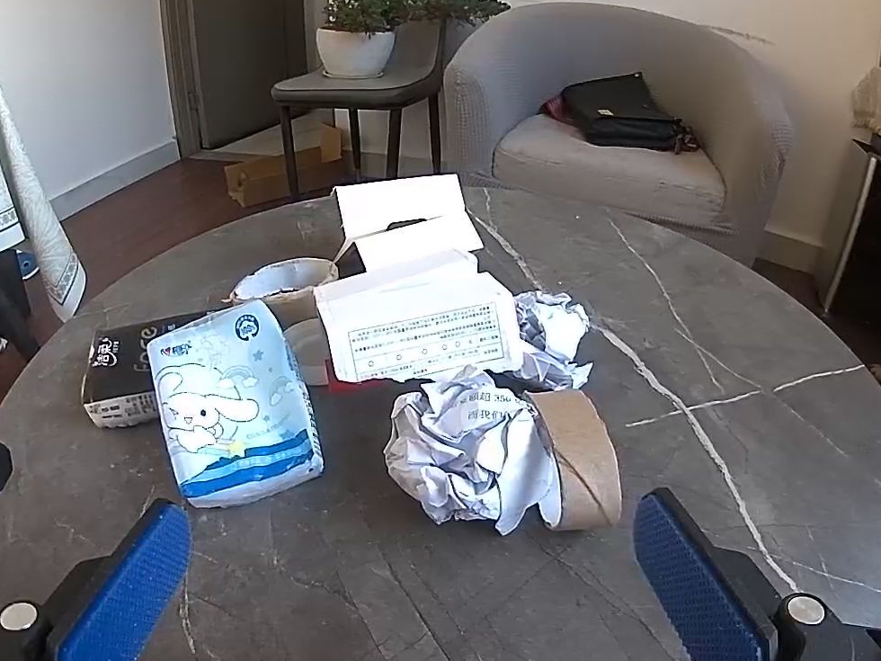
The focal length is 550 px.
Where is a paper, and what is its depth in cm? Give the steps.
Location: (467, 451)
Edge pixels: (397, 484), (540, 435)
Apparent span = sqrt((540 - 397)^2 + (484 - 435)^2) = 151 px
True span ≈ 5.0 cm
Depth = focal length * true span / apparent span = 550 * 5.0 / 151 = 18.2 cm
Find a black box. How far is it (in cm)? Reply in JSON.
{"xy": [119, 395], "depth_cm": 21.5}
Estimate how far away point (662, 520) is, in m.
0.094
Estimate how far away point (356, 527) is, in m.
0.186
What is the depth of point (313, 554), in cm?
17.7
